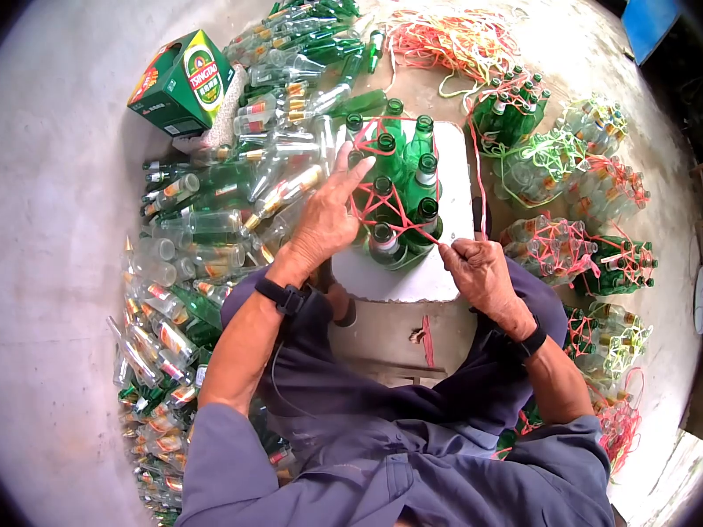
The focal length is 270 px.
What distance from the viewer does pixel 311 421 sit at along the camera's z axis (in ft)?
1.29

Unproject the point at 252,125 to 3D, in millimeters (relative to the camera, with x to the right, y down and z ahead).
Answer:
(-324, -453, 762)

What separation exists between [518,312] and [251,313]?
0.32 m

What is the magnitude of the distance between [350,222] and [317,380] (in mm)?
256

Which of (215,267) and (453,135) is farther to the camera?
(215,267)

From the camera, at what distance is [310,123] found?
0.88 metres

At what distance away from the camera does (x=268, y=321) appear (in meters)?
0.32

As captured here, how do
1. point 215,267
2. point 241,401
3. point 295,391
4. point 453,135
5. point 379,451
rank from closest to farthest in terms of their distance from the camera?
1. point 241,401
2. point 379,451
3. point 295,391
4. point 453,135
5. point 215,267

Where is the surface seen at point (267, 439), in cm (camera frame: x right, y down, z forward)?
(-28.6, 60.3, 75.2)

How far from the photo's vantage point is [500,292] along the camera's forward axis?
282 millimetres

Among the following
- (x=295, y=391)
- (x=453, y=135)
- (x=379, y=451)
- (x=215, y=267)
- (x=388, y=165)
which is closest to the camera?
(x=379, y=451)

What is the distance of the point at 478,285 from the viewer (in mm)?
293

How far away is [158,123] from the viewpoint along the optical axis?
0.70 metres

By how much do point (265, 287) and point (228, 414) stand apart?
166 millimetres

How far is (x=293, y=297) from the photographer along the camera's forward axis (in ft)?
1.09

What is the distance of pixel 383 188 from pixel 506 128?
23.32 inches

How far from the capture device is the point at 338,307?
74.2 centimetres

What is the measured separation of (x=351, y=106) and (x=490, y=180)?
54.7 centimetres

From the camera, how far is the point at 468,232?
57.9 cm

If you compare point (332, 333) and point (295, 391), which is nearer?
point (295, 391)

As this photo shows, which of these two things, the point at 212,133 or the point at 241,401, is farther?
the point at 212,133

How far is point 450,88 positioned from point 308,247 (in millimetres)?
919

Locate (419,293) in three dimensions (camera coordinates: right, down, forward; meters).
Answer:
(0.148, 0.065, 0.576)
